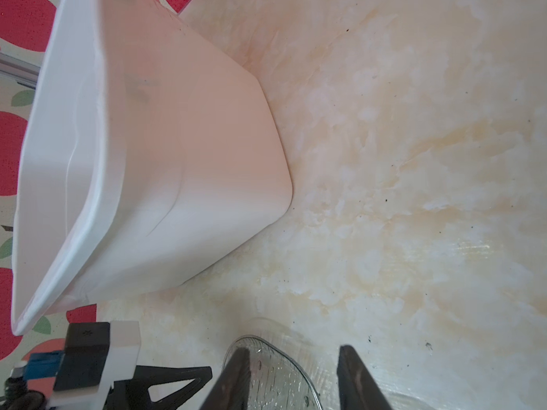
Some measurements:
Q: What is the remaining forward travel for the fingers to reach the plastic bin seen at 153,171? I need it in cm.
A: It's 8.9 cm.
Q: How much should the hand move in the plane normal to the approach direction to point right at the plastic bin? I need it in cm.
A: Adjust 8.3 cm to the left and 3.9 cm up.
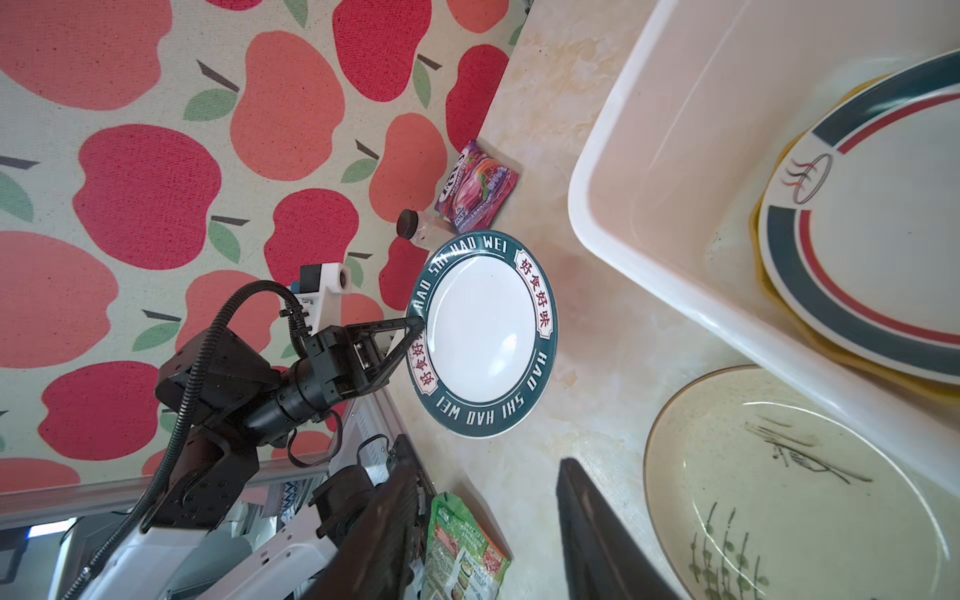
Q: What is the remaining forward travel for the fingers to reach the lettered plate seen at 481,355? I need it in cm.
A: It's 18.8 cm.
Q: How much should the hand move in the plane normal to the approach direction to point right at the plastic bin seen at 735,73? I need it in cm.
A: Adjust 16.3 cm to the right and 10.9 cm up.
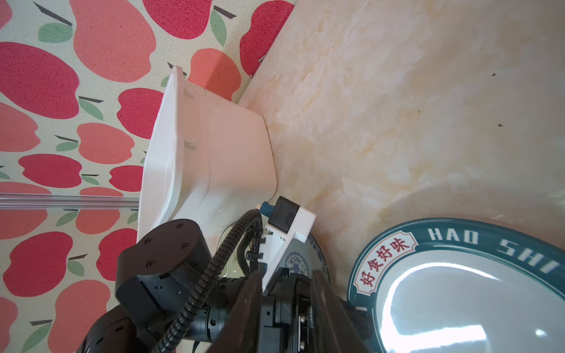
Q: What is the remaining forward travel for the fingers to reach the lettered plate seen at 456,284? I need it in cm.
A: It's 4.5 cm.
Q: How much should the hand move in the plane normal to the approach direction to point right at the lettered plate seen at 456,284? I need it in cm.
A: Adjust 14.2 cm to the right and 6.3 cm down.
